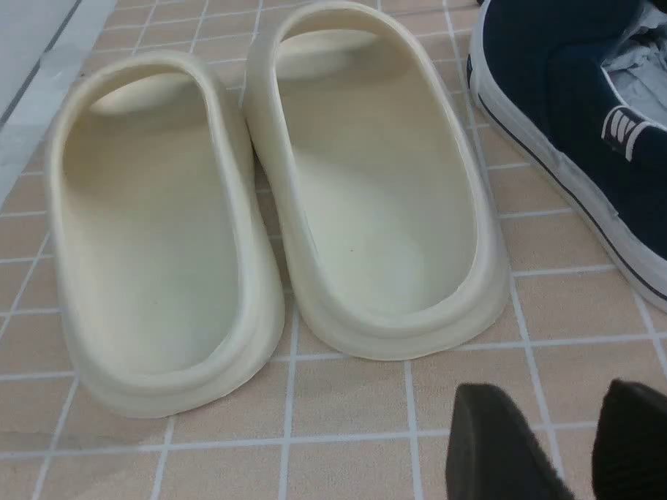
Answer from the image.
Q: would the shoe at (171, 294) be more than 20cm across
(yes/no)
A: No
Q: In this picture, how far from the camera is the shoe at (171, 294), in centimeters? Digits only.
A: 29.7
